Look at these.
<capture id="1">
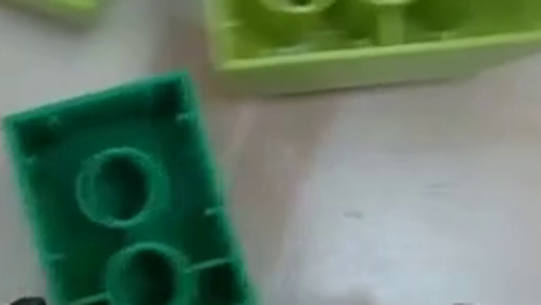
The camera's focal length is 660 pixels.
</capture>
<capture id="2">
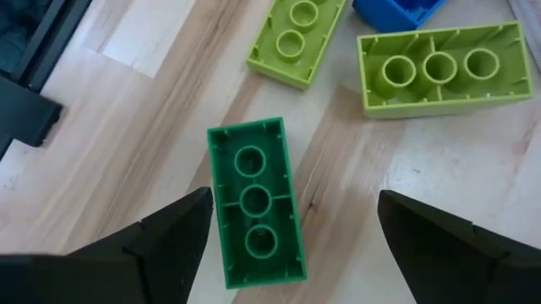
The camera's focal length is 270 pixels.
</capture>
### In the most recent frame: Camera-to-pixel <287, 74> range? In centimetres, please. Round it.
Around 12 cm.

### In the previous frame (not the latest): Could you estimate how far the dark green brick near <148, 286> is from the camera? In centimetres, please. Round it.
Around 10 cm.

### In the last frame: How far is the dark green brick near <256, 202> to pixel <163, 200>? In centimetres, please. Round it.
Around 5 cm.

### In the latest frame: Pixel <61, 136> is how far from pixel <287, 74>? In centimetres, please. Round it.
Around 12 cm.

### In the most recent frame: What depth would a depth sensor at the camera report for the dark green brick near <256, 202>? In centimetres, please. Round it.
Around 11 cm.

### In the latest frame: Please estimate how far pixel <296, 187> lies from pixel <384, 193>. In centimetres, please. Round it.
Around 4 cm.

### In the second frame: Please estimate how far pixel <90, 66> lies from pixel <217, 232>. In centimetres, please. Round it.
Around 11 cm.

